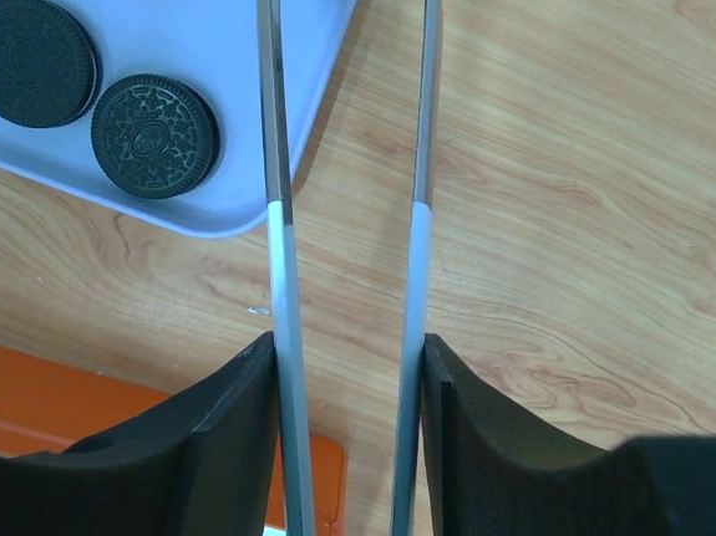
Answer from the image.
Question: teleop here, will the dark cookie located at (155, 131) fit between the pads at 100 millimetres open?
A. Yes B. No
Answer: A

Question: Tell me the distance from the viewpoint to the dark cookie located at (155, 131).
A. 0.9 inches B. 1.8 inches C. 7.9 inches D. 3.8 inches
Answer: C

